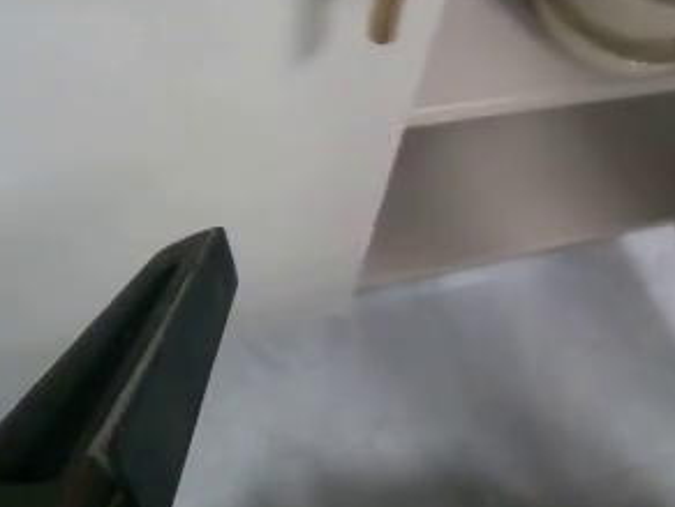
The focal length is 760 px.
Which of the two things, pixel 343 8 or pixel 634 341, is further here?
pixel 634 341

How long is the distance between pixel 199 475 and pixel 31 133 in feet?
1.582

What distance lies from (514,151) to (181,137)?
37.6cm

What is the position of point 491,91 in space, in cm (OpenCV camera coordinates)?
(9.1, -9.5, 43.8)

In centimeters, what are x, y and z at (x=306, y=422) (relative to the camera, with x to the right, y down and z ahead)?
(-3.0, 17.5, 78.4)

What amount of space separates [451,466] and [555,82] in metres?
0.478

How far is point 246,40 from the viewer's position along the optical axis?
0.328 m

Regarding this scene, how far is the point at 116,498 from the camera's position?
8.9cm

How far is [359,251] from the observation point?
1.939 feet

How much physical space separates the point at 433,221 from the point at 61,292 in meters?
0.294

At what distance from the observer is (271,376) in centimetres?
79.3

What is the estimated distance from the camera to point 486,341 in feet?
2.757

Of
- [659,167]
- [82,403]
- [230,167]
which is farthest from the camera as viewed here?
[659,167]

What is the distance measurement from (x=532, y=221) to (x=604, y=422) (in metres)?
0.308

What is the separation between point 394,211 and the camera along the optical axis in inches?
25.39

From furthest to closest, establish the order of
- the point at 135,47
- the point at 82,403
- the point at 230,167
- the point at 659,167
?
the point at 659,167 > the point at 230,167 > the point at 135,47 > the point at 82,403

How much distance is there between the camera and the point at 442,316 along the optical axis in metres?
0.842

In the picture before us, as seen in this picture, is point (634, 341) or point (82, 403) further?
point (634, 341)

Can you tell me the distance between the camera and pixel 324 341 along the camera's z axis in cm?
81.6

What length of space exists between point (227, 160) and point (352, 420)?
444 millimetres

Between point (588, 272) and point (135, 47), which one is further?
point (588, 272)

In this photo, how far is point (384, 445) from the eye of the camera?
2.586 ft

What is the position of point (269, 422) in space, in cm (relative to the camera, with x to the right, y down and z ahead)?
(-6.7, 17.3, 77.9)
